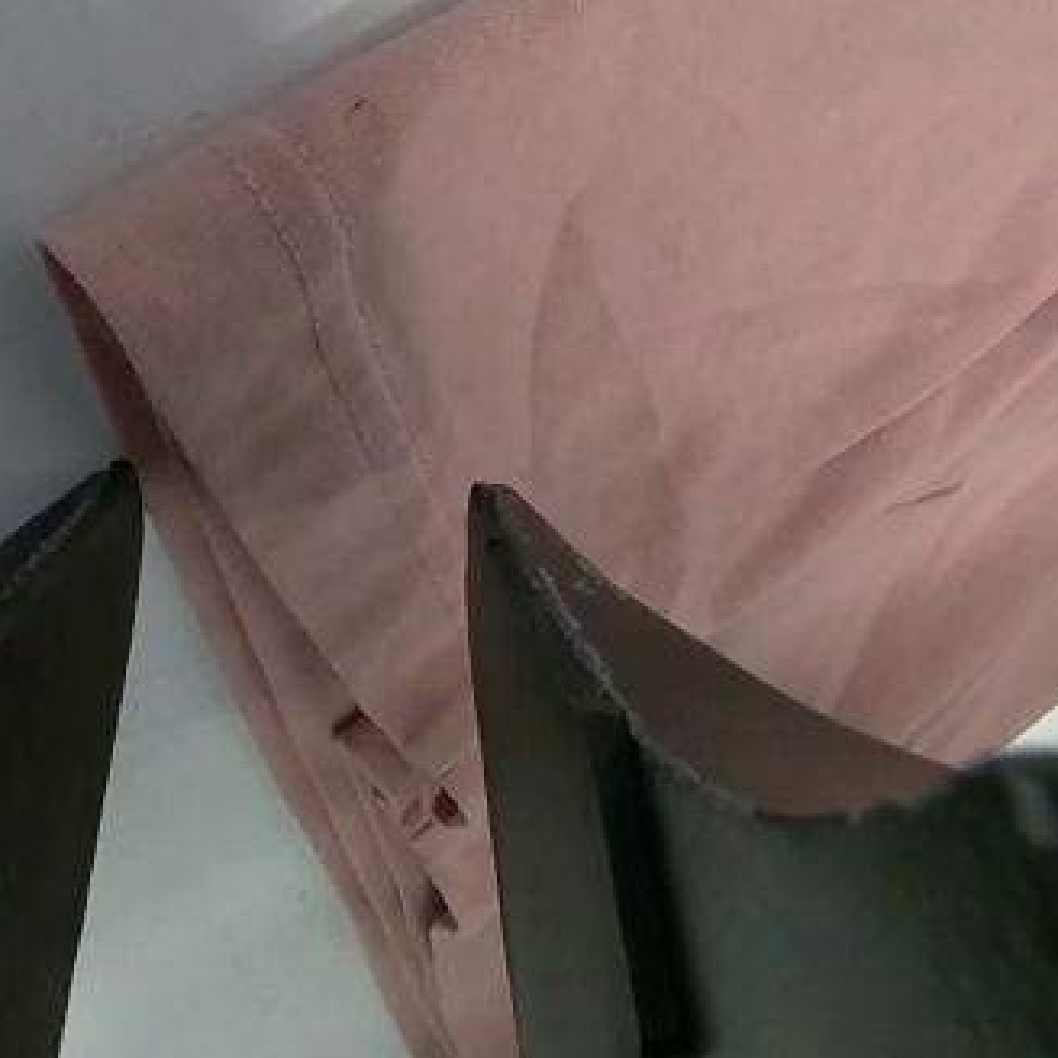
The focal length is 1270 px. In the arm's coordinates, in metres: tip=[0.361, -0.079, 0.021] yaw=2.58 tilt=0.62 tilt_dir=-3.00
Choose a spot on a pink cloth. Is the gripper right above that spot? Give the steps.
Pink cloth: at (882, 233)
Spot straight below the gripper: (272, 474)
Offset right in the image ≈ 0.105 m
Offset up in the image ≈ 0.012 m
Image right, in the arm's axes = (cos(yaw), sin(yaw)) = (cos(2.58), sin(2.58)) = (-0.846, 0.533)
Image up, in the arm's axes = (-sin(yaw), cos(yaw)) = (-0.533, -0.846)
Move = offset right × image right + offset up × image up = 0.105 × (-0.846, 0.533) + 0.012 × (-0.533, -0.846) = (-0.095, 0.046) m
New position = tip + move = (0.361, -0.079) + (-0.095, 0.046) = (0.266, -0.033) m
Distance to move = √((-0.095)² + 0.046²) = 0.106 m
Lined up (within 0.02 m)? 0.106 ≥ 0.02, so no
